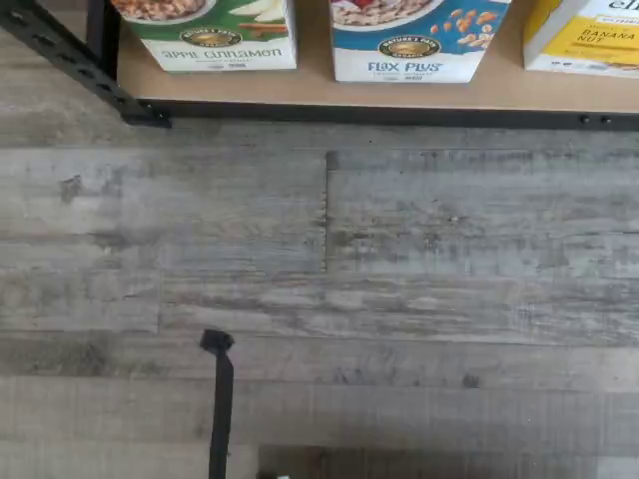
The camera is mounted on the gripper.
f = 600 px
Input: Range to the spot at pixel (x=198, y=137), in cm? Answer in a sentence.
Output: It's roughly 65.8cm from the lens.
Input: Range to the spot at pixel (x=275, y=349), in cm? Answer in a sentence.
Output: It's roughly 64.6cm from the lens.
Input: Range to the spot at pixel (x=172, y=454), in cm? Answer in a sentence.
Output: It's roughly 64.9cm from the lens.
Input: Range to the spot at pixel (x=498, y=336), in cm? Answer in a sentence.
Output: It's roughly 63.4cm from the lens.
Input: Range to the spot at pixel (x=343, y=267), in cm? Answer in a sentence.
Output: It's roughly 64.4cm from the lens.
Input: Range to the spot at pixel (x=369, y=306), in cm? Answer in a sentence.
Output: It's roughly 64.1cm from the lens.
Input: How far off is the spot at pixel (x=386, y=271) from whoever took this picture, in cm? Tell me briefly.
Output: 64.1cm, roughly.
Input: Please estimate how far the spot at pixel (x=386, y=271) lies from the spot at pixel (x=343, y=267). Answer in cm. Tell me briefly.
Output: About 4.6cm apart.
